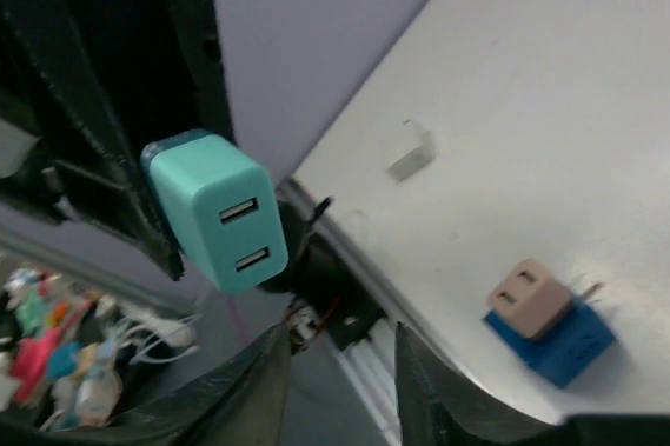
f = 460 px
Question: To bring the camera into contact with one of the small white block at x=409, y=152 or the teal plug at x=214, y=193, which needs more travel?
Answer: The small white block.

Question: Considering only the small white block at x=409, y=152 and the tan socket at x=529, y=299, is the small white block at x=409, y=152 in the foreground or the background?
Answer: The background.

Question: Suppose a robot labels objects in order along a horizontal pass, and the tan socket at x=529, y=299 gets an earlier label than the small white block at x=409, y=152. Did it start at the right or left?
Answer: Right.

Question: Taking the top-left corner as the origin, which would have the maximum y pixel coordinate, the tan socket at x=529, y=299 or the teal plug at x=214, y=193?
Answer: The tan socket.

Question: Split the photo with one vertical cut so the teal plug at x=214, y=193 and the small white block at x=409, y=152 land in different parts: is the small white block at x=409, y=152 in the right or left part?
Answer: Right.

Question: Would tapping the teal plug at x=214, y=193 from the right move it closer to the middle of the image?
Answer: No.

